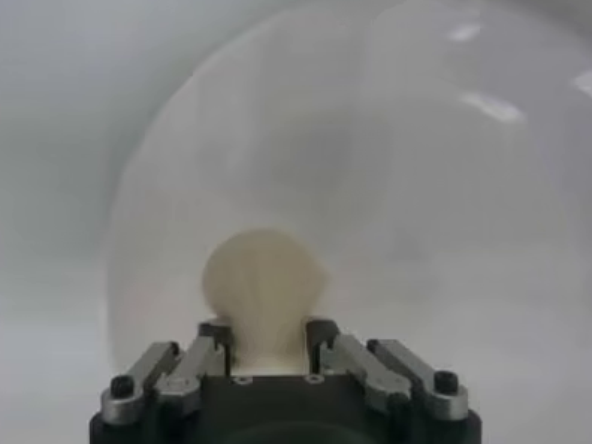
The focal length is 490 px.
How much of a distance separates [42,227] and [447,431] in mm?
238

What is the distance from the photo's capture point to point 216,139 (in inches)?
10.35

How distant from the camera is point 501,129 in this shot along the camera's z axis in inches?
10.80

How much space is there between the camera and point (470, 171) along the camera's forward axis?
278 millimetres

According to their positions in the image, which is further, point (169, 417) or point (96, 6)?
point (96, 6)

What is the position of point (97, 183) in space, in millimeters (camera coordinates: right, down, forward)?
(-115, -22, 274)

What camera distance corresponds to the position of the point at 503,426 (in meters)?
0.296

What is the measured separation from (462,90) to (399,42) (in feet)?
0.139

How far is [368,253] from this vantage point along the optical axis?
0.923ft

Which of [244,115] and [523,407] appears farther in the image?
[523,407]

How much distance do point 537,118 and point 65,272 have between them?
0.276m

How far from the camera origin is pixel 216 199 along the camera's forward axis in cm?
27.0

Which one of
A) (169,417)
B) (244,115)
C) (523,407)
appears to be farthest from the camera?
(523,407)

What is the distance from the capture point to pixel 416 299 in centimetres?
28.6

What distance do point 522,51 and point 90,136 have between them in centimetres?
23.6

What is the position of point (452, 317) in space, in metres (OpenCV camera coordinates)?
(0.087, 0.054, 0.287)

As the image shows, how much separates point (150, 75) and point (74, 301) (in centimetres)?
13.9

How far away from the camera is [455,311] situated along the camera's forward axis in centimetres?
28.7

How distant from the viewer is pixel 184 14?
26.7 centimetres

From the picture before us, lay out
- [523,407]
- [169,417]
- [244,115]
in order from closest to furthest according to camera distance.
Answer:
[169,417]
[244,115]
[523,407]

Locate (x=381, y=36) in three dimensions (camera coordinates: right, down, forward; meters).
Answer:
(0.044, -0.096, 0.260)

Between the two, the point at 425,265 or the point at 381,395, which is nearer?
the point at 381,395

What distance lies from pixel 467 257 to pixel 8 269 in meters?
0.265
